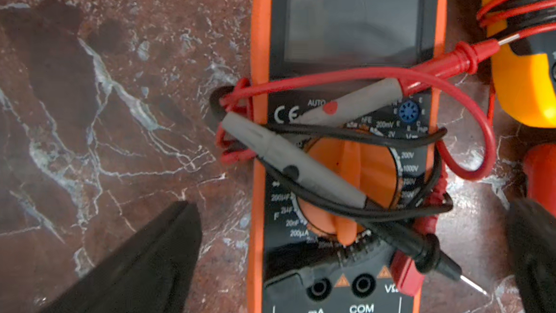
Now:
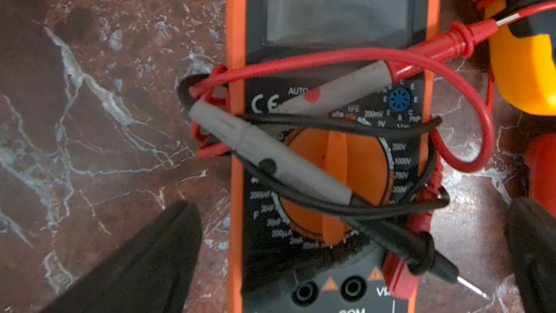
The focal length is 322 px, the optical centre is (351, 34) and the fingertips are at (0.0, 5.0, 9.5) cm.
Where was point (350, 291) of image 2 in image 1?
[360, 287]
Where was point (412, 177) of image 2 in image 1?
[419, 183]
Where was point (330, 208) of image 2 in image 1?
[346, 210]
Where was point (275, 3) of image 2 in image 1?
[296, 23]
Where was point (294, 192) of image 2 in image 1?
[314, 196]
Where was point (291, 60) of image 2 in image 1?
[312, 77]
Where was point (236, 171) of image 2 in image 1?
[258, 175]
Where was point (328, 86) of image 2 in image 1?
[344, 99]
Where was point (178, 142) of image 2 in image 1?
[200, 147]
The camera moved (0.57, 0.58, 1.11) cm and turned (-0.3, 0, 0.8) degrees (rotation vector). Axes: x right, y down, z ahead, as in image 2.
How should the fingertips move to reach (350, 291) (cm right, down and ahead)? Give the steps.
Match in image 1: (360, 287)
Lens distortion: small
Corrected for the turn = (360, 287) rotated by (0.3, 0, -0.8) degrees = (363, 284)
Shift in x = 363 - 350 = 13 px
Pixels from centre = 363 - 351 = 12 px
Depth = (focal length × move right - pixels from centre × move ahead) / shift = (322 × 0.57 - 12 × 1.11) / 13 = (183.54 - 13.32) / 13 = 170.22 / 13 = 13.1 cm
Right of the camera ≈ -0.1 cm
Down from the camera ≈ 9.8 cm
Offset = (right, down, depth) - fingertips = (-0.1, 9.8, 13.1) - (0.0, 5.0, 9.5) = (-0.1, 4.8, 3.6) cm
Between the fingers? no
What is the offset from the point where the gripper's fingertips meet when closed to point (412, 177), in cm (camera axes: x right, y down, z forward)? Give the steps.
Match in image 1: (419, 183)
Lens distortion: small
Corrected for the turn = (419, 183) rotated by (0.3, 0, -0.8) degrees = (421, 180)
Shift in x = 421 - 412 = 9 px, too small to triangulate
Depth by eye ≈ 12.5 cm
Right of the camera ≈ 2.4 cm
Down from the camera ≈ 5.2 cm
Offset = (right, down, depth) - fingertips = (2.4, 5.2, 12.5) - (0.0, 5.0, 9.5) = (2.4, 0.2, 3.0) cm
Between the fingers? no
